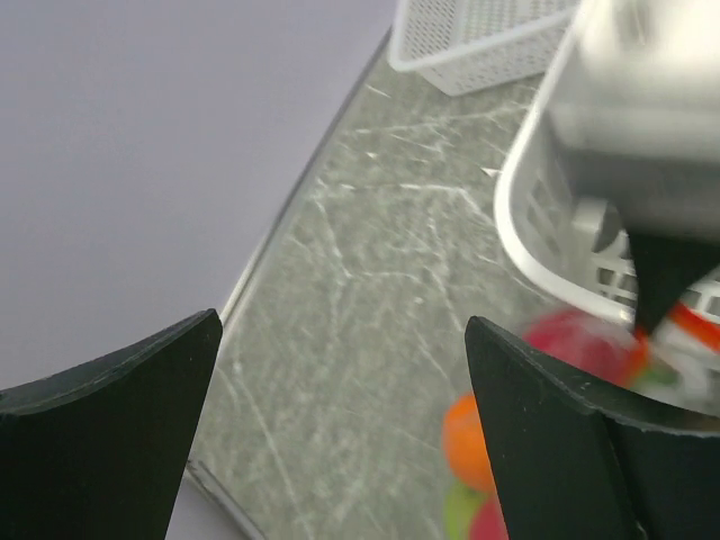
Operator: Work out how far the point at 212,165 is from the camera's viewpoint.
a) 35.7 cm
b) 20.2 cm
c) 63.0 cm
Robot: c
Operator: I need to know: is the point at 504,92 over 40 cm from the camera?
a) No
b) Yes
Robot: b
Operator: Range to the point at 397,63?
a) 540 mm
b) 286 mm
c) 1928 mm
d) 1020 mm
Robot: a
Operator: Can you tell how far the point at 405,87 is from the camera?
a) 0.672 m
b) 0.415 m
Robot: a
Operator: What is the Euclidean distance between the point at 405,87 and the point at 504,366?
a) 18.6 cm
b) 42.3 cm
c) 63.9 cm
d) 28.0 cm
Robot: c
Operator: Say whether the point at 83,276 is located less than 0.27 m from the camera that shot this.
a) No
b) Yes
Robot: a
